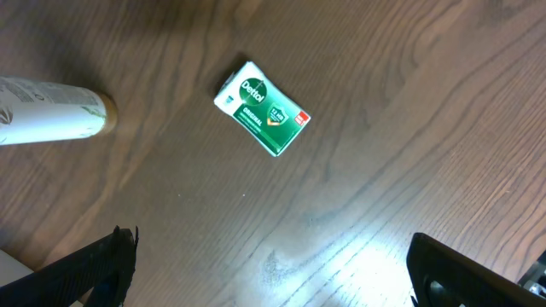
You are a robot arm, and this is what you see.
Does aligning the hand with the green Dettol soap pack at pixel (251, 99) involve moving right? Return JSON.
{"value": false}
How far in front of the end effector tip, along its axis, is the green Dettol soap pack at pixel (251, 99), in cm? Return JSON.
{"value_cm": 20.0}
